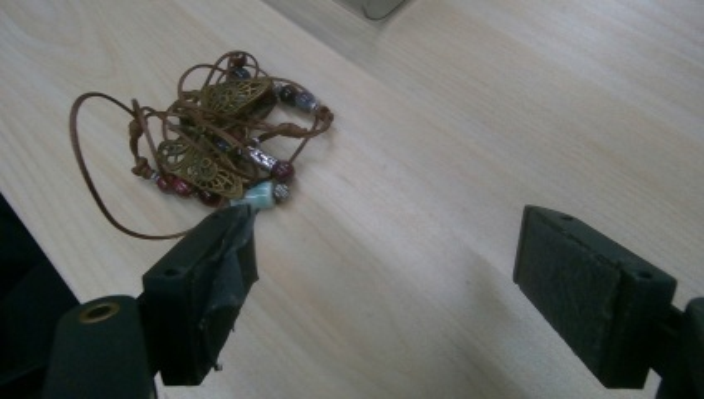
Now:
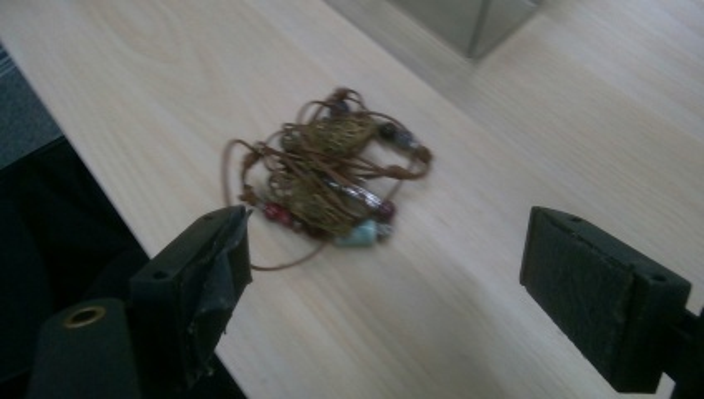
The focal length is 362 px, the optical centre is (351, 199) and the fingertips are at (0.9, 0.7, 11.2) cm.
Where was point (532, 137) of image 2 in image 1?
[437, 91]
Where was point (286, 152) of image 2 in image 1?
[179, 119]
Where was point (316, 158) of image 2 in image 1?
[207, 121]
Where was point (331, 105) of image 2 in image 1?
[226, 70]
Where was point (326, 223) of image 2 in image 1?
[218, 187]
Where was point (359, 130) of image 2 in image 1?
[251, 90]
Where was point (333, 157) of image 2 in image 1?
[223, 119]
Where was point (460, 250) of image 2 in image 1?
[364, 206]
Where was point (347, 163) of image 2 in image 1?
[240, 124]
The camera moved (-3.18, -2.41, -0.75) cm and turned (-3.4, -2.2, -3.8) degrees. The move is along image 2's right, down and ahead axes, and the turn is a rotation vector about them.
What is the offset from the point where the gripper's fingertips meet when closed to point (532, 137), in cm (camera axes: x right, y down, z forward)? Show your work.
Same point in image 1: (437, 91)
Lens distortion: small
Without the rotation = (437, 91) rotated by (3.4, 2.2, 3.8) degrees = (462, 73)
Parallax in x = 462 − 532 = -70 px
Pixels from centre = 462 − 351 = 111 px
Depth = (focal length × move right − pixels from centre × move ahead) ÷ parallax = (362 × (-3.18) − 111 × (-0.75)) ÷ (-70) = (-1151.16 − (-83.25)) ÷ (-70) = -1067.91 ÷ (-70) = 15.3 cm
Right of the camera = (x − centre x) × depth ÷ focal length = (532 − 351) × 15.3 ÷ 362 = 7.7 cm
Down from the camera = (y − centre y) × depth ÷ focal length = (137 − 199) × 15.3 ÷ 362 = -2.6 cm
From the fingertips = (right, down, depth) − fingertips = (7.7, -2.6, 15.3) − (0.9, 0.7, 11.2) = (6.8, -3.3, 4.1) cm
If I closed now, would that point be between the fingertips? no
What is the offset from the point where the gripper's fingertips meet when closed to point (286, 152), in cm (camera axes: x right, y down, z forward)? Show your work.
Same point in image 1: (179, 119)
Lens distortion: small
Without the rotation = (179, 119) rotated by (3.4, 2.2, 3.8) degrees = (200, 87)
Parallax in x = 200 − 286 = -86 px
Pixels from centre = 200 − 351 = -151 px
Depth = (focal length × move right − pixels from centre × move ahead) ÷ parallax = (362 × (-3.18) − (-151) × (-0.75)) ÷ (-86) = (-1151.16 − 113.25) ÷ (-86) = -1264.41 ÷ (-86) = 14.7 cm
Right of the camera = (x − centre x) × depth ÷ focal length = (286 − 351) × 14.7 ÷ 362 = -2.6 cm
Down from the camera = (y − centre y) × depth ÷ focal length = (152 − 199) × 14.7 ÷ 362 = -1.9 cm
From the fingertips = (right, down, depth) − fingertips = (-2.6, -1.9, 14.7) − (0.9, 0.7, 11.2) = (-3.5, -2.6, 3.5) cm
If I closed now, would that point be between the fingertips? no
